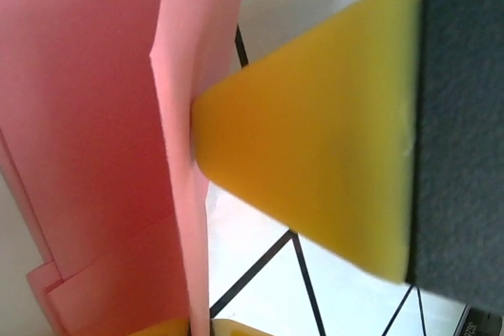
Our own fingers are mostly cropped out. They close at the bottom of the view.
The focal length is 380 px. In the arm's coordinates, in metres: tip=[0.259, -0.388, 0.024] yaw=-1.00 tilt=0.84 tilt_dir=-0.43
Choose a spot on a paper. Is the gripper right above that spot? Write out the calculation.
Paper: at (84, 110)
Going straight down, the gripper lands at: (167, 320)
Gap right in the picture: about -0.024 m
Gap up in the picture: about 0.055 m
Picture right, in the arm's axes = (cos(yaw), sin(yaw)) = (cos(-1.00), sin(-1.00)) = (0.540, -0.841)
Picture up, in the arm's axes = (-sin(yaw), cos(yaw)) = (0.841, 0.540)
Move = gap right * picture right + gap up * picture up = -0.024 * (0.540, -0.841) + 0.055 * (0.841, 0.540) = (0.033, 0.050) m
Target = tip + move = (0.259, -0.388) + (0.033, 0.050) = (0.292, -0.338) m
Distance to move = sqrt(0.033^2 + 0.050^2) = 0.060 m
Lined up (within 0.02 m)? 0.060 >= 0.02, so no
